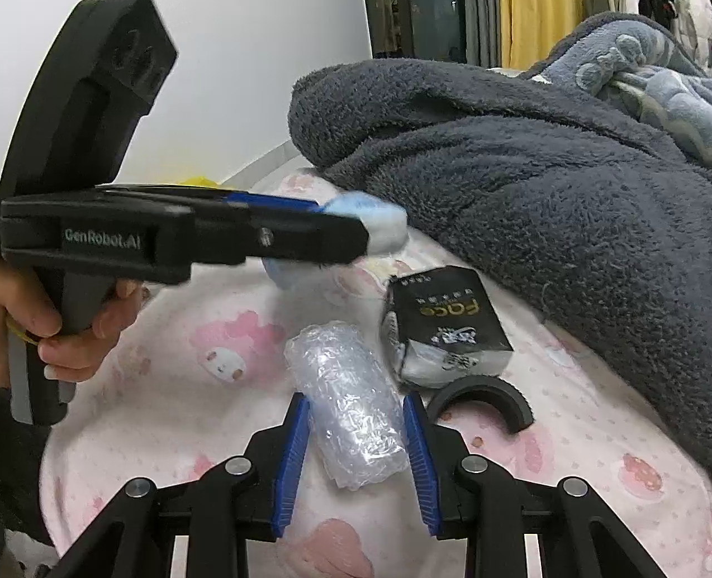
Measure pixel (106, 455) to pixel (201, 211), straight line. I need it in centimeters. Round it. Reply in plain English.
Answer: The segment joining pixel (106, 455) and pixel (201, 211) has a length of 16 centimetres.
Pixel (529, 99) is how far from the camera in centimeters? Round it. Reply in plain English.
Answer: From where the picture was taken, pixel (529, 99) is about 24 centimetres away.
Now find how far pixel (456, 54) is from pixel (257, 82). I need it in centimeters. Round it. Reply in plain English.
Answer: Straight-line distance, pixel (257, 82) to pixel (456, 54): 150 centimetres.
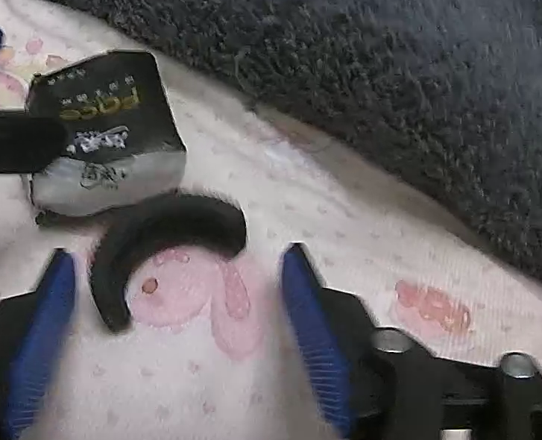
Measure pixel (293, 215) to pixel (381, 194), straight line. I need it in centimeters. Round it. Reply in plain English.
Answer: The segment joining pixel (293, 215) and pixel (381, 194) has a length of 4 centimetres.
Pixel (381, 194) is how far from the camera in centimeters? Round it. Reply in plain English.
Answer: From where the picture was taken, pixel (381, 194) is about 17 centimetres away.
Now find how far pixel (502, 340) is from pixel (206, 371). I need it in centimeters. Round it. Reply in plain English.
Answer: Straight-line distance, pixel (206, 371) to pixel (502, 340): 9 centimetres.
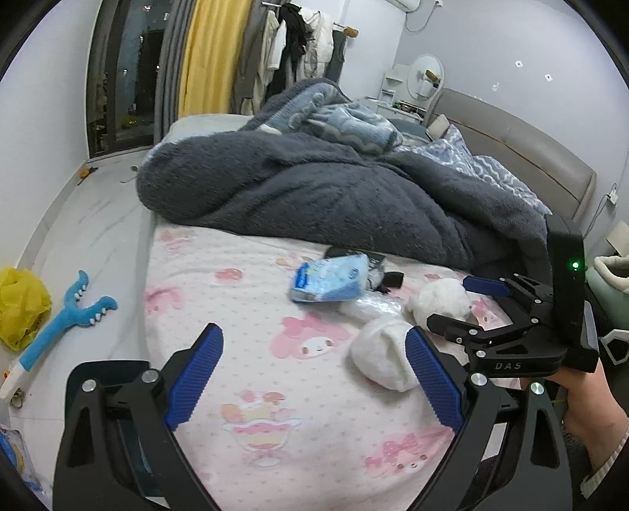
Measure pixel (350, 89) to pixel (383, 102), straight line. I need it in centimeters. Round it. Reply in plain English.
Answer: The segment joining pixel (350, 89) and pixel (383, 102) has a length of 35 centimetres.
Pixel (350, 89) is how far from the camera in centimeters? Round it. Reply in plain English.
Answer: From where the picture was taken, pixel (350, 89) is about 200 centimetres away.
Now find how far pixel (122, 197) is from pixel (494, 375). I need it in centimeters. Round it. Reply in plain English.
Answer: Straight-line distance, pixel (494, 375) to pixel (122, 197): 164 centimetres.
